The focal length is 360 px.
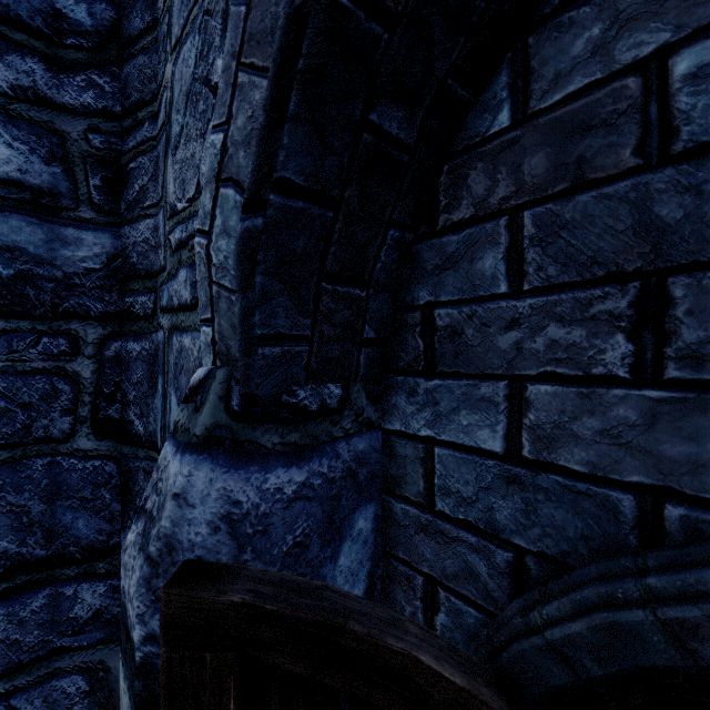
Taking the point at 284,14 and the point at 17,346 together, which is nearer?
the point at 284,14

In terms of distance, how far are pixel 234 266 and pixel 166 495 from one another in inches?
21.8

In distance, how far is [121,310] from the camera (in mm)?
1922

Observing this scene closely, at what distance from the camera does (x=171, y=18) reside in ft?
5.12

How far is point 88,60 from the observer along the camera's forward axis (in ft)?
6.16

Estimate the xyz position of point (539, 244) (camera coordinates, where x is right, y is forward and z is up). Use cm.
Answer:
(39, 75, 23)

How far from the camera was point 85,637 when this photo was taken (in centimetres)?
188

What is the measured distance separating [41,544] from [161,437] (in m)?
0.88

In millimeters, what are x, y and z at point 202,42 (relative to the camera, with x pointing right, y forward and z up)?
(-530, 1234, 1086)

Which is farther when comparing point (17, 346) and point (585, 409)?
point (17, 346)

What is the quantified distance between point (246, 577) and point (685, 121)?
3.55 ft

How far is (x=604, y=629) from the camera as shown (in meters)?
0.56

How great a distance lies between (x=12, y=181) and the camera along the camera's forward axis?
174 cm

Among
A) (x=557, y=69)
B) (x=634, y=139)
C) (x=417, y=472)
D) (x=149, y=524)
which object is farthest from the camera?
(x=417, y=472)

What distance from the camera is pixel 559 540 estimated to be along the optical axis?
2.38 feet

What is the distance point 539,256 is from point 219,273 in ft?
2.38

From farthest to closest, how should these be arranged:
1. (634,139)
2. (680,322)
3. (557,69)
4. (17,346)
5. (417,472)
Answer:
1. (17,346)
2. (417,472)
3. (557,69)
4. (634,139)
5. (680,322)

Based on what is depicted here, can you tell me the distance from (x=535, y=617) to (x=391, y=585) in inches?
20.6

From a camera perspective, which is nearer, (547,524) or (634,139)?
(634,139)

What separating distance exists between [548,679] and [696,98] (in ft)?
3.29

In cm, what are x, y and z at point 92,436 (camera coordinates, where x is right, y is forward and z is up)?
(-139, 188, -43)

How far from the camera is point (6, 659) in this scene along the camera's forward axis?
1.72m

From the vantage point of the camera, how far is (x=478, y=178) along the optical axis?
2.83ft
